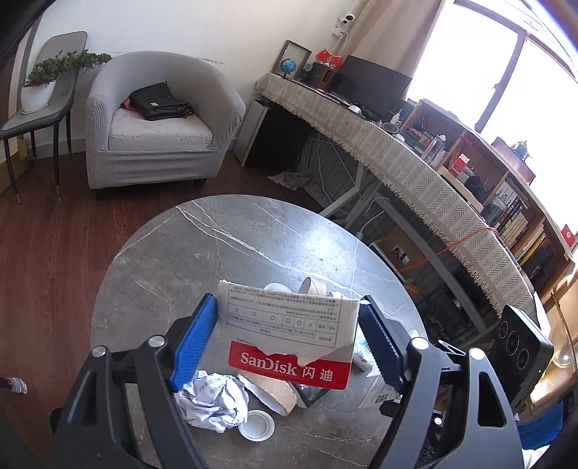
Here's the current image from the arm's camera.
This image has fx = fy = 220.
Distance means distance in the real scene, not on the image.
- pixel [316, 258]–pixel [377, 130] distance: 30.9 inches
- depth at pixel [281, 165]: 67.7 inches
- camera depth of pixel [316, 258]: 13.6 inches
